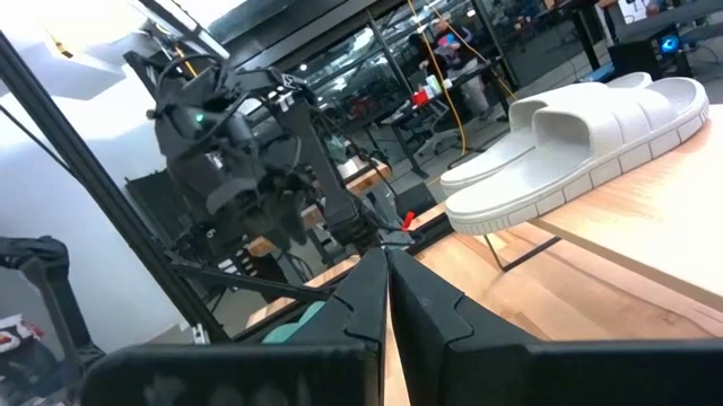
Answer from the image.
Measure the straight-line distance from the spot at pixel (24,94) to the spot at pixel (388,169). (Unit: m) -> 1.36 m
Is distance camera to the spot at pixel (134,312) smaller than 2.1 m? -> No
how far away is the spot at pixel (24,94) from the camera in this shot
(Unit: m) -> 0.61 m
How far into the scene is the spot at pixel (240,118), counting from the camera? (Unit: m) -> 0.49 m
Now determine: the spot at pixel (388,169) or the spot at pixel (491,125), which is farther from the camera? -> The spot at pixel (491,125)
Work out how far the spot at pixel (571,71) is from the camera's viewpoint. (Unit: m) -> 4.51 m
